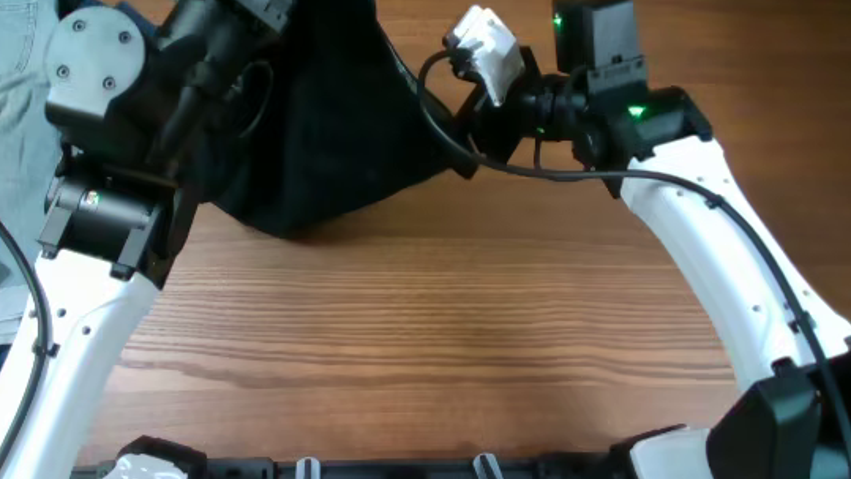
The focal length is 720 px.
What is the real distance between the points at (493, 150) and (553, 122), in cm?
6.1
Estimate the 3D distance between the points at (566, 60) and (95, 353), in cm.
42.1
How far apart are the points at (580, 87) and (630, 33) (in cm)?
6.5
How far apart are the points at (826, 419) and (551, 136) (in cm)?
30.6
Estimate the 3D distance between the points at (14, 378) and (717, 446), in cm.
44.0
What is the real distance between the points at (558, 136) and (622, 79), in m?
0.09
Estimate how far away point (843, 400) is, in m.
0.46
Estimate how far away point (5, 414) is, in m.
0.40
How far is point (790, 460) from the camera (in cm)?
41.6
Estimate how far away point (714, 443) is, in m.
0.48
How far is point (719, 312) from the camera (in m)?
0.47
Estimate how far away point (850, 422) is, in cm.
45.1
